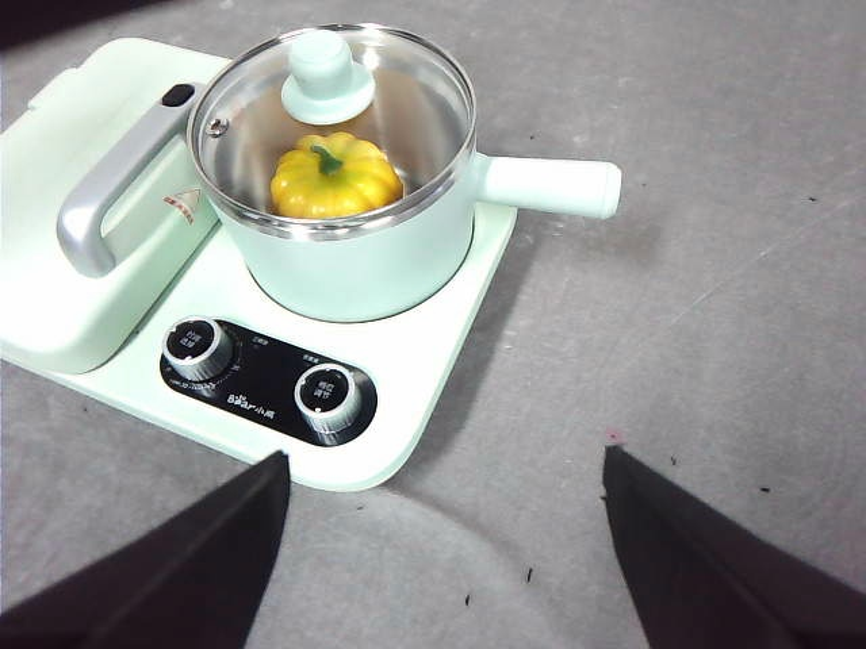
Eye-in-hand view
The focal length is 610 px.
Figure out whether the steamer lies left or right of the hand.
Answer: left
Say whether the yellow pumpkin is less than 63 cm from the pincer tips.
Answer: Yes
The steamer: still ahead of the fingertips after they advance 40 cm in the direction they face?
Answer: No
